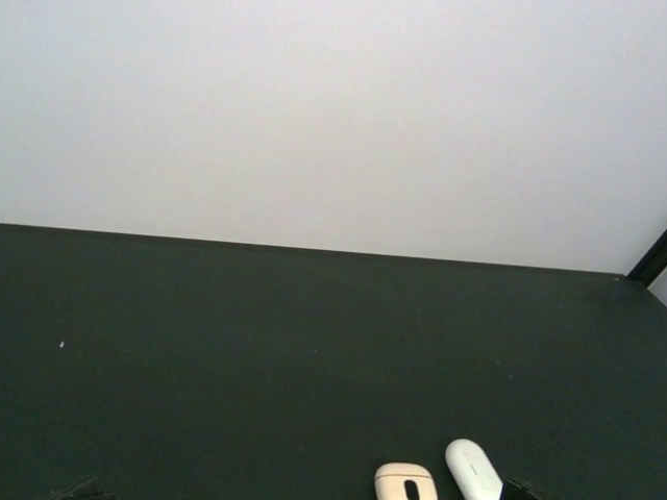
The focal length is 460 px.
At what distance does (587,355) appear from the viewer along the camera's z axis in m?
0.641

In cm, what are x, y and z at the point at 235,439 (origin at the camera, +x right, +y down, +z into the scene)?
(-9.1, 17.5, 41.1)

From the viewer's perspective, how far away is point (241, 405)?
44.0 centimetres

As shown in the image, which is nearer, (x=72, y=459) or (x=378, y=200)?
(x=72, y=459)

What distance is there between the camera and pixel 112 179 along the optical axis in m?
0.557

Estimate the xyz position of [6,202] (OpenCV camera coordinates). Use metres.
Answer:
(-0.417, -0.061, 0.547)

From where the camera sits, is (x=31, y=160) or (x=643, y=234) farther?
(x=643, y=234)

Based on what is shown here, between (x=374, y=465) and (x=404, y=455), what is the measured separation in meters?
0.035

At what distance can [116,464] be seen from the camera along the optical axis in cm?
36.4

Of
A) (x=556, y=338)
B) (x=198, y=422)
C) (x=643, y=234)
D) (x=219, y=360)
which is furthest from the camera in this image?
(x=643, y=234)

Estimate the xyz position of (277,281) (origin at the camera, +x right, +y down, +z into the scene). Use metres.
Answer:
(-0.075, 0.042, 0.602)

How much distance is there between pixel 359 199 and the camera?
2.138 feet

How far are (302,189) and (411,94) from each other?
18.4 centimetres

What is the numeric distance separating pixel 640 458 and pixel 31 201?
783mm

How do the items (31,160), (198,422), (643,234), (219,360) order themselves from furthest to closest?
(643,234)
(31,160)
(219,360)
(198,422)

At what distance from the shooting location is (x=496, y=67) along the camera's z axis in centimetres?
57.5

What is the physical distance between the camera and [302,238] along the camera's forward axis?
673 mm

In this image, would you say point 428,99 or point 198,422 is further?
point 428,99

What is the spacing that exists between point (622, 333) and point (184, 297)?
63.9 cm

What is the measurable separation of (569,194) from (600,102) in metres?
0.145

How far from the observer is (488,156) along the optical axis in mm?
653

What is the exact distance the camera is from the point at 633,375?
2.078 ft

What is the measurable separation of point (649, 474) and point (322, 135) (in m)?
0.529
